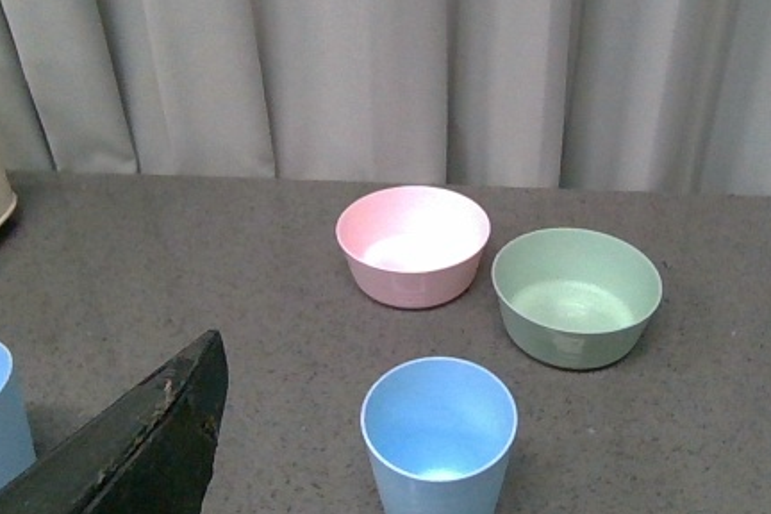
What three-part shift, in the hand's frame, reaches the cup at (x=438, y=414)?
A. 13 millimeters to the left / 235 millimeters up / 203 millimeters forward
B. 13 millimeters to the left / 235 millimeters down / 203 millimeters forward
Answer: B
